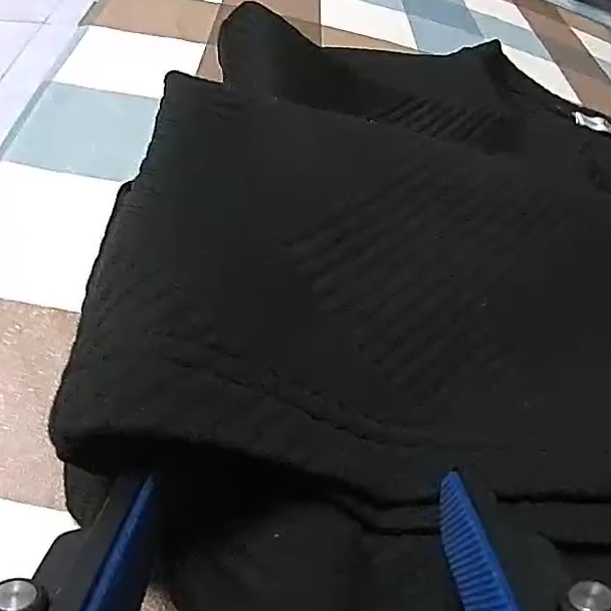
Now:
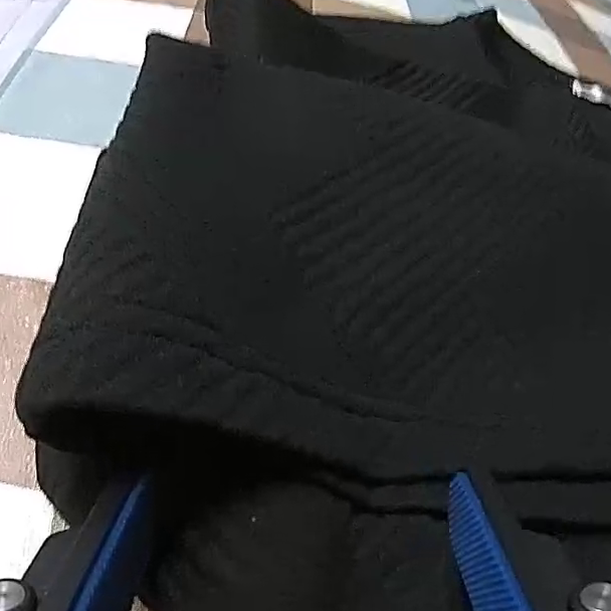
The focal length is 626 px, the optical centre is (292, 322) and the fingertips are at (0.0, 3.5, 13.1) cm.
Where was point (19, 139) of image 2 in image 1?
[40, 171]
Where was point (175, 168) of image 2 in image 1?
[200, 207]
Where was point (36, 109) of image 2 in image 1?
[56, 140]
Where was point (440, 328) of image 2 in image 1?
[443, 353]
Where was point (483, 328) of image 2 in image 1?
[491, 354]
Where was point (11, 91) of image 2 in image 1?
[30, 123]
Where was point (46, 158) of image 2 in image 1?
[67, 190]
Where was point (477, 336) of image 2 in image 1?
[485, 361]
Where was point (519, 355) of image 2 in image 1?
[516, 378]
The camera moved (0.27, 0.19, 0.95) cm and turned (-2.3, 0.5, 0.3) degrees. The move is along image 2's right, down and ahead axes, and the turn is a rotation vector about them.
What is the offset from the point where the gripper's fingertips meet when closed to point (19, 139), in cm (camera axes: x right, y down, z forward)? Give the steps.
In image 1: (40, 171)
Lens distortion: too large to triangulate
Depth by eye ≈ 24.4 cm
Right of the camera ≈ -11.8 cm
Down from the camera ≈ -7.9 cm
From the fingertips = (right, down, depth) − fingertips = (-11.8, -7.9, 24.4) − (0.0, 3.5, 13.1) = (-11.8, -11.4, 11.3) cm
Is that point where the fingertips would close? no
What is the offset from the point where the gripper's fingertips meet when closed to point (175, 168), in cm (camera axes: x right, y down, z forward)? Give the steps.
In image 1: (200, 207)
Lens distortion: too large to triangulate
Depth by eye ≈ 13.2 cm
Right of the camera = (x − centre x) × depth ÷ focal length = (175 − 292) × 13.2 ÷ 626 = -2.5 cm
Down from the camera = (y − centre y) × depth ÷ focal length = (168 − 322) × 13.2 ÷ 626 = -3.2 cm
From the fingertips = (right, down, depth) − fingertips = (-2.5, -3.2, 13.2) − (0.0, 3.5, 13.1) = (-2.5, -6.7, 0.1) cm
Is that point where the fingertips would close? no
